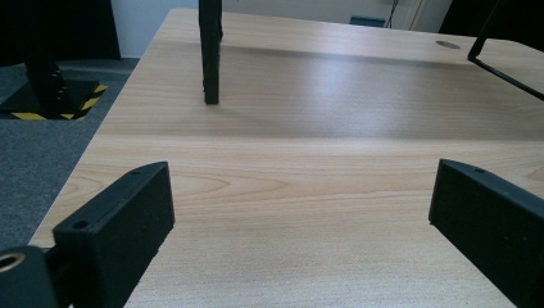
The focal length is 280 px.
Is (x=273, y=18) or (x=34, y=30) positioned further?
(x=34, y=30)

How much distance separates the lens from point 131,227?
67mm

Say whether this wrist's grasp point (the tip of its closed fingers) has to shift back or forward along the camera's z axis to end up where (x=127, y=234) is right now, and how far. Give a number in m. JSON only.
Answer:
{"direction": "back", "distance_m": 0.048}

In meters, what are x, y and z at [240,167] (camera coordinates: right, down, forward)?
(-0.023, 0.010, 0.202)

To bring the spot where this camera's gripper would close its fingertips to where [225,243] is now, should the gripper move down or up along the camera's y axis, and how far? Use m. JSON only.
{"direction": "down", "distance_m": 0.041}

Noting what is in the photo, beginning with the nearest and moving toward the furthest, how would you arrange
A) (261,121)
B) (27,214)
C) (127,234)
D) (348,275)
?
1. (127,234)
2. (348,275)
3. (261,121)
4. (27,214)

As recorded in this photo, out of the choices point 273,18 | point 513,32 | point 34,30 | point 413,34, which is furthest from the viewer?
point 513,32

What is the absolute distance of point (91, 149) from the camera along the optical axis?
194 mm

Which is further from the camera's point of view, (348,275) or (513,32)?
(513,32)

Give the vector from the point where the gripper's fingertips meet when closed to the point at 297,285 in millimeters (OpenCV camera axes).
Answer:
(3, 58, 24)

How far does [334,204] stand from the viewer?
0.605ft

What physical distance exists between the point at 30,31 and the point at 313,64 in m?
1.318

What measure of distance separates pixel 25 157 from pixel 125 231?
1.314 metres

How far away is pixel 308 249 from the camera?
155mm

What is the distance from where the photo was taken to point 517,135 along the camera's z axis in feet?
0.978

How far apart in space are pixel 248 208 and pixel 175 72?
21.1 centimetres

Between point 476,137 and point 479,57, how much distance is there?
0.375 metres

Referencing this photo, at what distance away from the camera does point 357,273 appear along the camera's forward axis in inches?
5.77

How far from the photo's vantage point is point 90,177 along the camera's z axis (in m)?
0.174

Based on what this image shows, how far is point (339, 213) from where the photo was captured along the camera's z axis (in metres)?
0.179

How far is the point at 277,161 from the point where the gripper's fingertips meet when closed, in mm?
100

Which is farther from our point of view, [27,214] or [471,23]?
[471,23]

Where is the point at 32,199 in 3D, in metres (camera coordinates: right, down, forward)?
(-0.777, 0.147, 0.896)

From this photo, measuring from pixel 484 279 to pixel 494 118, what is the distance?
249mm

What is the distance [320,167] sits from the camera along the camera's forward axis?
213 millimetres

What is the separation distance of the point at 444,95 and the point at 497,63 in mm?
273

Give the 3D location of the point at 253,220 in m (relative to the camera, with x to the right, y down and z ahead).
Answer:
(-0.011, 0.039, 0.166)
